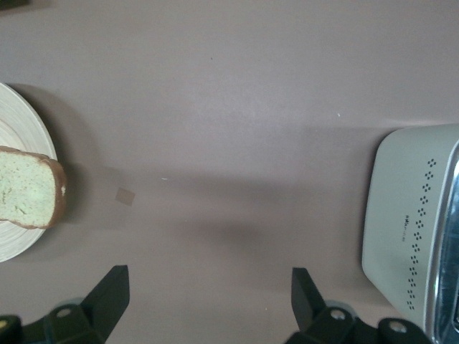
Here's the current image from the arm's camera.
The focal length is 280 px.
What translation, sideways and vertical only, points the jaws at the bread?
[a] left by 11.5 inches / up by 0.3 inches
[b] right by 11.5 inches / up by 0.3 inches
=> a
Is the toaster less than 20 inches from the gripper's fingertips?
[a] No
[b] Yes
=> b
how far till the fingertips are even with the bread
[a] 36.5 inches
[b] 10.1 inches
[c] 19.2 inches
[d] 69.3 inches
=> b
